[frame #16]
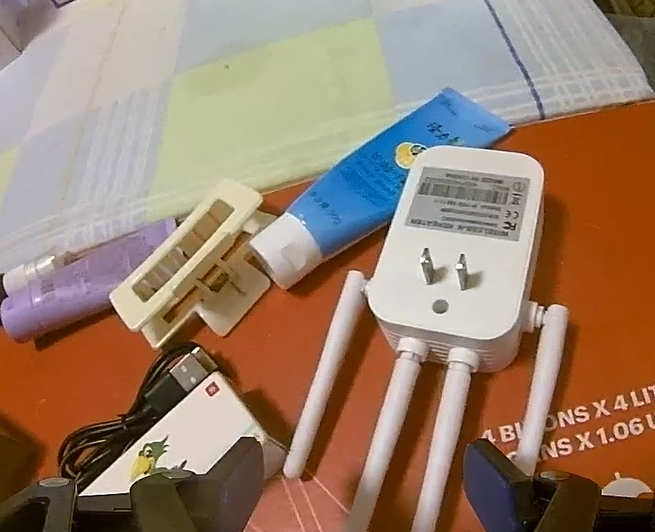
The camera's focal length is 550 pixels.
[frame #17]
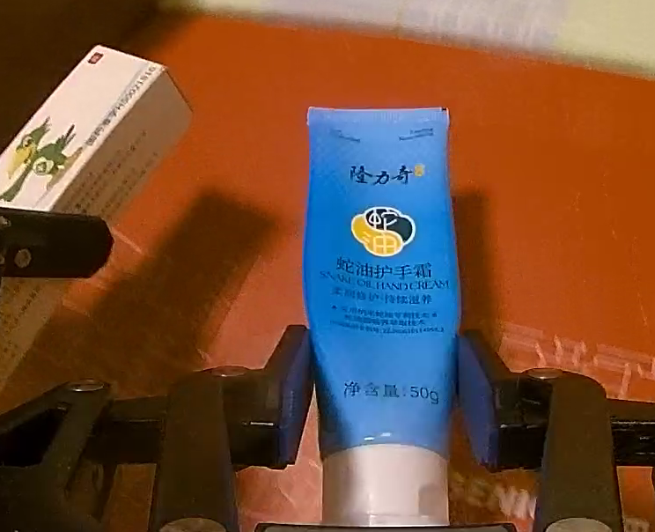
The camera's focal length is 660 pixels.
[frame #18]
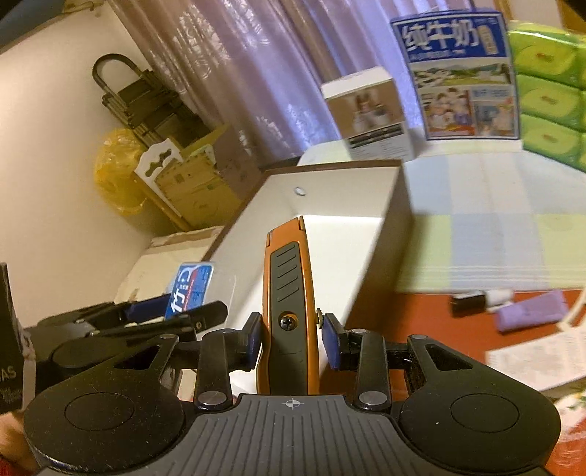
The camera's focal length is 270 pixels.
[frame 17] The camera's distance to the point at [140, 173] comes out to 207mm.
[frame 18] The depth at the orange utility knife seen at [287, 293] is 138mm.
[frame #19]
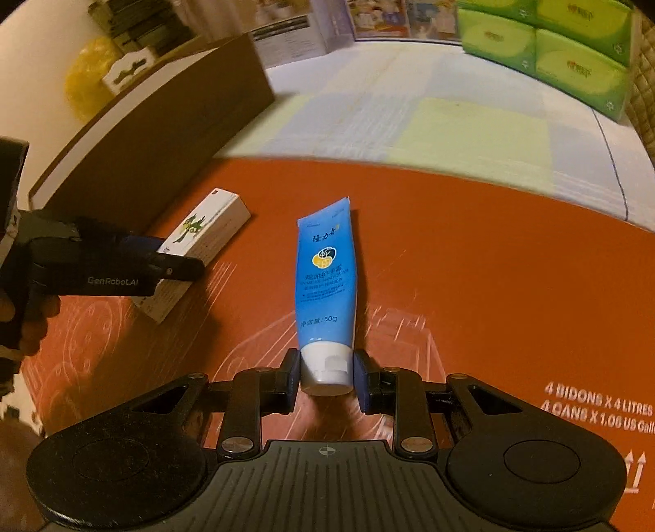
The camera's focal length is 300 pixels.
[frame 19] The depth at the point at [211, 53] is 272mm.
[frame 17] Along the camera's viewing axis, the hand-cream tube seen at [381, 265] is 158mm out.
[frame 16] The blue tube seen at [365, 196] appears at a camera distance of 258mm.
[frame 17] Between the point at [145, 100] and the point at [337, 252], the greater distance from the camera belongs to the point at [145, 100].
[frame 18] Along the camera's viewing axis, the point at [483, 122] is 416mm out.
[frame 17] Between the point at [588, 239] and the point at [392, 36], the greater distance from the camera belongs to the point at [392, 36].
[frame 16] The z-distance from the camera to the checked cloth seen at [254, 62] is 359mm.
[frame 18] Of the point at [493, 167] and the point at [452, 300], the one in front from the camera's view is the point at [452, 300].
